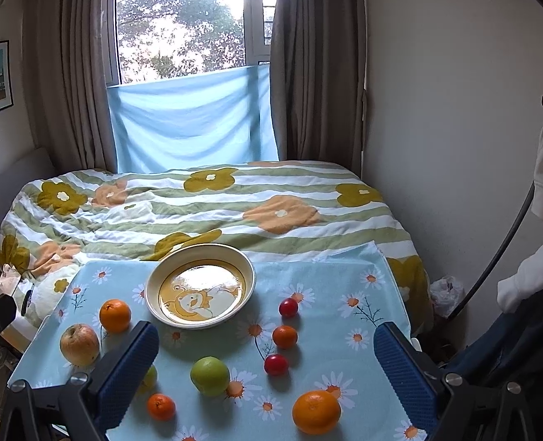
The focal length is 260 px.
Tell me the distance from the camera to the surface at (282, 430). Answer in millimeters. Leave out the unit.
234

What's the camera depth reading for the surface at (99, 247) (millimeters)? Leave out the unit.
862

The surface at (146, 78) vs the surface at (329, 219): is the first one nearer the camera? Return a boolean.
False

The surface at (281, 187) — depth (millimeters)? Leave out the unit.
1174

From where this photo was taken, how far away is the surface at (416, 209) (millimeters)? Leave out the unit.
1007

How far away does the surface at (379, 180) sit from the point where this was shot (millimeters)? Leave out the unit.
1329

